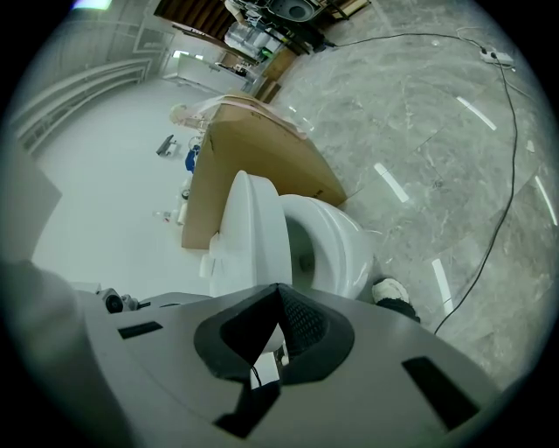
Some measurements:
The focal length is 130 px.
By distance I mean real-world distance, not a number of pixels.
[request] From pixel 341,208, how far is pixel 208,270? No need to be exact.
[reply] Just about 29 inches.
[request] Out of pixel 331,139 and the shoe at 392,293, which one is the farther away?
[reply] Pixel 331,139, it's more distant.
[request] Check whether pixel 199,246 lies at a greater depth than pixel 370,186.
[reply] Yes.
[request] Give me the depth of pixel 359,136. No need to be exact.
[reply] About 24 inches.
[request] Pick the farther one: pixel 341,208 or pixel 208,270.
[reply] Pixel 341,208, I'd say.
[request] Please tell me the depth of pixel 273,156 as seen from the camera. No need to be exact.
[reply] Pixel 273,156 sits about 14 inches away.
